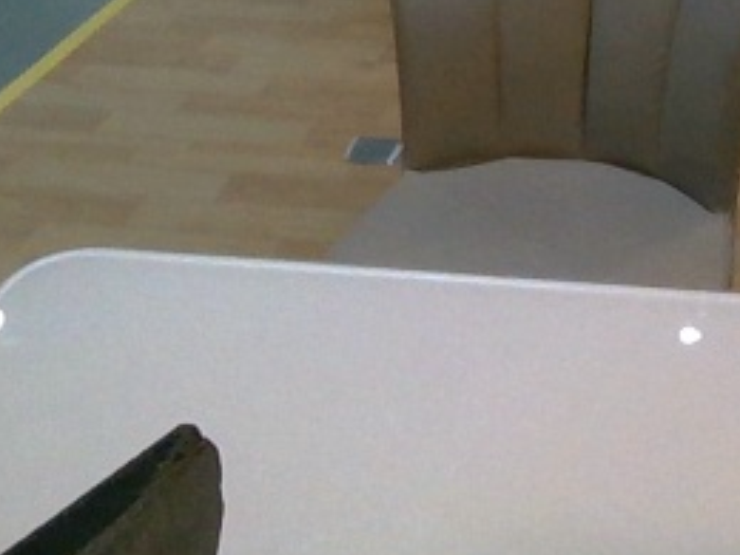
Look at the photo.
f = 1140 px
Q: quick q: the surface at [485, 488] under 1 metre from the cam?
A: Yes
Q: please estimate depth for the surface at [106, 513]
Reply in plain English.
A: Roughly 0.090 metres.
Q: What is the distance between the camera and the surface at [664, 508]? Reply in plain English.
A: The surface at [664, 508] sits about 0.591 metres away.
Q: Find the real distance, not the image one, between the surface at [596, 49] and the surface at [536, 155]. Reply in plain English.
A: That's roughly 0.179 metres.
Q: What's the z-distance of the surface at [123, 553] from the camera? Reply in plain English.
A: I'd estimate 0.087 metres.
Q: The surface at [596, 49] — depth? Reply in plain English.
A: Looks like 1.480 metres.
